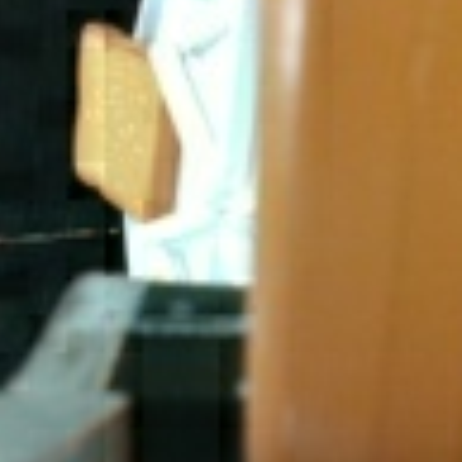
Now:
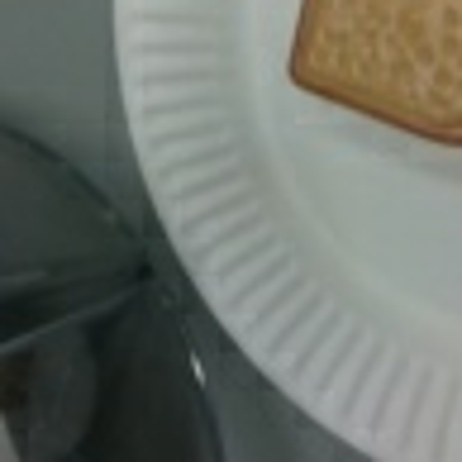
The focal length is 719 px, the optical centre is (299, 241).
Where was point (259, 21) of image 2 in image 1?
out of view
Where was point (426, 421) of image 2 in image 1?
out of view
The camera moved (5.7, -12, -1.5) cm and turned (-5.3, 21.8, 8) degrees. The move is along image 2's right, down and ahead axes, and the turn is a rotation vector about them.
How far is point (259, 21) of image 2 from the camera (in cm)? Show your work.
In image 1: out of view, so can't triangulate
Depth ≈ 20.4 cm
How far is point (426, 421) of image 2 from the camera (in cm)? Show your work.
In image 1: out of view, so can't triangulate
Depth ≈ 18.8 cm
